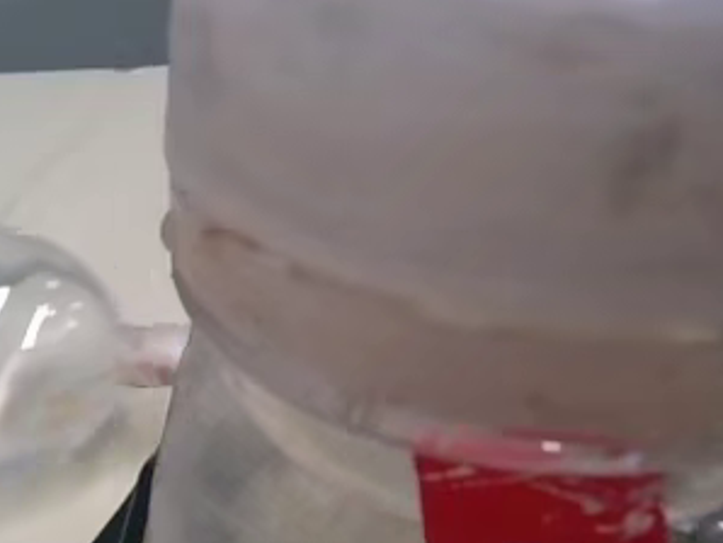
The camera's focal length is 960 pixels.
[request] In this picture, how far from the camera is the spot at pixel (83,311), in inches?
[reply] The camera is 9.6 in from the spot at pixel (83,311).
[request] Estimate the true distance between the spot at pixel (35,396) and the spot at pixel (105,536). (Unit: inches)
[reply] 7.5 in
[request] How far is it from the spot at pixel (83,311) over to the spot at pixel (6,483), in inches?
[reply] 2.4 in or so.
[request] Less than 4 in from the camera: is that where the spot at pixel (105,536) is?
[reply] yep
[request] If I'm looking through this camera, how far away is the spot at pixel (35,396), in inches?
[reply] Estimated at 9.7 in.
